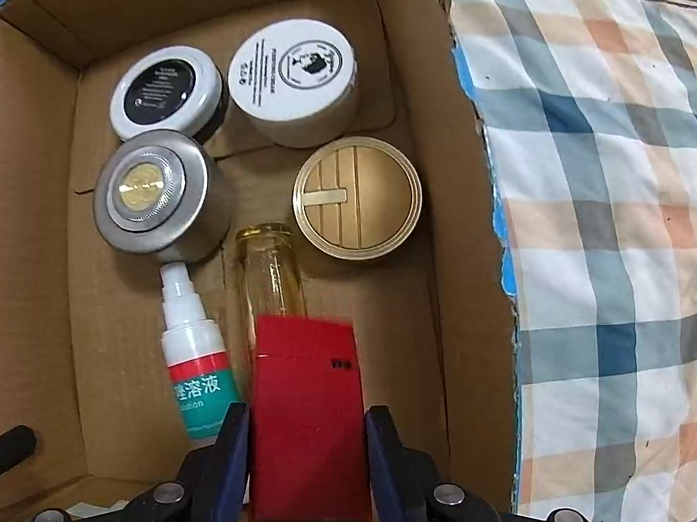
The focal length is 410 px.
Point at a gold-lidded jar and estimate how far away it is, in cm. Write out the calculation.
Position in the image: (357, 207)
Endpoints: (293, 192), (422, 205)
Size in the image = sqrt((422 - 293)^2 + (205 - 192)^2) = 130 px
Physical size ≈ 6.4 cm
Depth = focal length * physical size / size in the image = 410 * 6.4 / 130 = 20.2 cm
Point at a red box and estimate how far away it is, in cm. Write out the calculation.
Position in the image: (308, 418)
Endpoints: (252, 420), (363, 420)
Size in the image = 363 - 252 = 111 px
Physical size ≈ 3.2 cm
Depth = focal length * physical size / size in the image = 410 * 3.2 / 111 = 11.8 cm
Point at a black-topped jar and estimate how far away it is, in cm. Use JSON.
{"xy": [167, 91], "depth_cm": 21.2}
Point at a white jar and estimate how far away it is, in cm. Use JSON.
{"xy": [291, 74], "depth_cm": 18.4}
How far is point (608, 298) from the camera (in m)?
0.189
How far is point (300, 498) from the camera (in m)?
0.101
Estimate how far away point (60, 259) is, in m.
0.250
